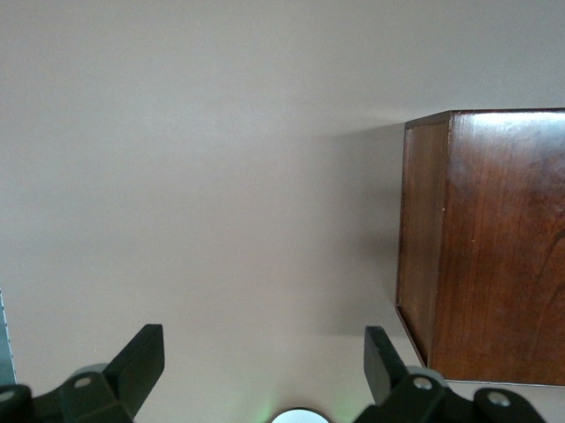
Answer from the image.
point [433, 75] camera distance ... 22.3 in
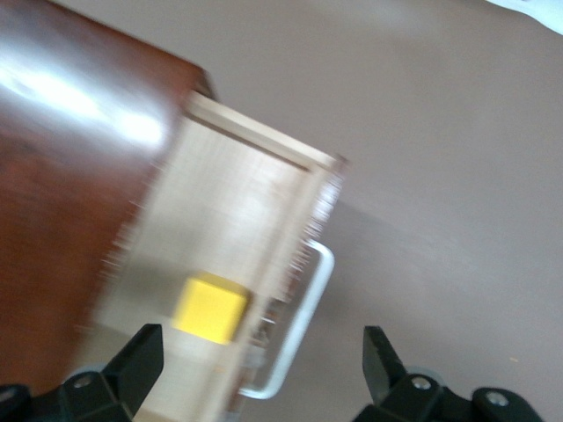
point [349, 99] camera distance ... 19.5 in
